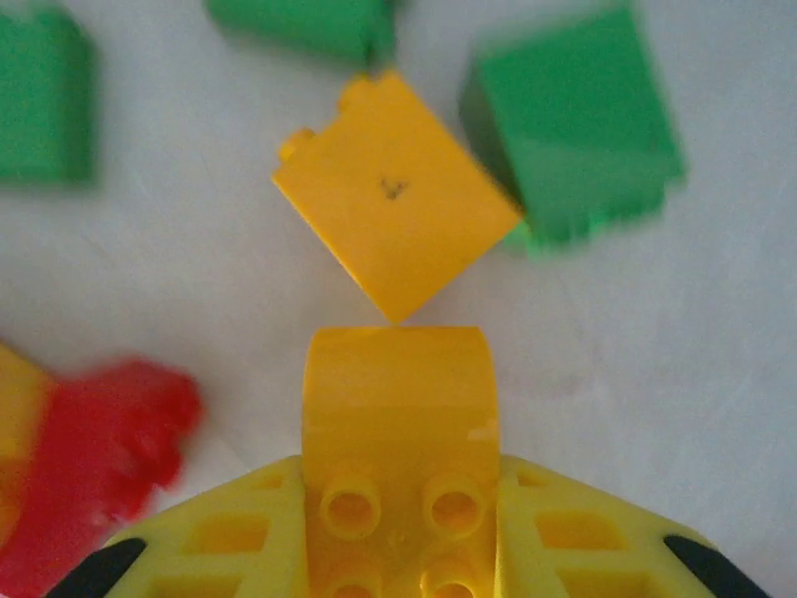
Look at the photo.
(1) Which way, left or right in the image, would the yellow lego at <400, 202> be shoved if the red lego at <115, 424> were pushed straight into it?
Solution: right
(2) In pixel coordinates with the origin at the top-left and y increasing downward, which has the larger y value: the green lego at <563, 112> or the yellow lego at <400, 202>?
Solution: the yellow lego
(3) Suppose I flip the picture like a mirror. Where does the red lego at <115, 424> land relative to the green lego at <563, 112>: left or right?
Solution: right
(4) If you stood facing the lens, would the green lego at <563, 112> be on your right compared to the yellow lego at <400, 202>?
Solution: no
